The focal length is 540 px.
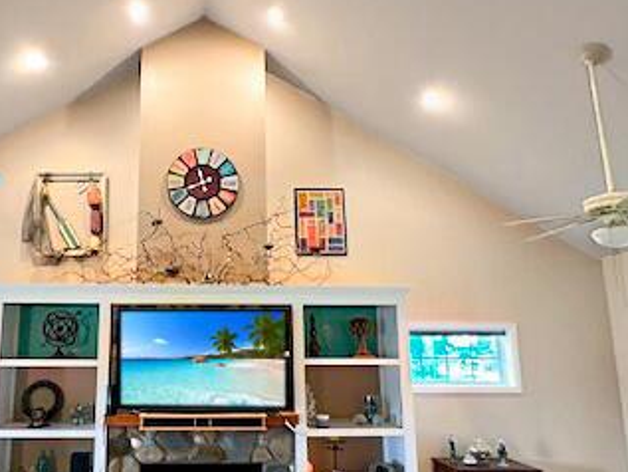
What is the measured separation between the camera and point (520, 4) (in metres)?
3.67

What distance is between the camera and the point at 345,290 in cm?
466

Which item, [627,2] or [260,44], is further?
[260,44]

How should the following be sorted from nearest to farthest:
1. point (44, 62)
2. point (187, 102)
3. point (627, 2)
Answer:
point (627, 2) < point (44, 62) < point (187, 102)

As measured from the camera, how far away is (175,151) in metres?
5.07

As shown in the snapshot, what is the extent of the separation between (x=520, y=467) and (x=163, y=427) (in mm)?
3019

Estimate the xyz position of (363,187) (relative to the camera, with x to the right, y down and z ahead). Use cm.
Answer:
(43, -48, 571)

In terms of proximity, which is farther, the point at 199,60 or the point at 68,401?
the point at 199,60

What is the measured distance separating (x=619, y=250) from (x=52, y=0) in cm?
548

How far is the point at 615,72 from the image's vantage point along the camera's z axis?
152 inches

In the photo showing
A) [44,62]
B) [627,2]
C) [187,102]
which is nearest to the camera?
[627,2]

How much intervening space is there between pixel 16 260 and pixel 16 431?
1.65 metres

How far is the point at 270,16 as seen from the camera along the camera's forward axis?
4993 mm

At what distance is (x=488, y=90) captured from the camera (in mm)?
4489

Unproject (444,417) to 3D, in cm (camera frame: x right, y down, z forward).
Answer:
(116, 172, 537)

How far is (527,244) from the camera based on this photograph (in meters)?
5.84

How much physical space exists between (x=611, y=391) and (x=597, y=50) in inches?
136

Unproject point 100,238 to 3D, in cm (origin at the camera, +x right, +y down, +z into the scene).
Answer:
(-209, 3, 490)

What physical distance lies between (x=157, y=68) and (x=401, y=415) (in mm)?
3967

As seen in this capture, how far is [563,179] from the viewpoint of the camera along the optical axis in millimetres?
5026

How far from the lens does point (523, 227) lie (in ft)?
19.0

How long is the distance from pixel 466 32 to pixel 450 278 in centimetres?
246
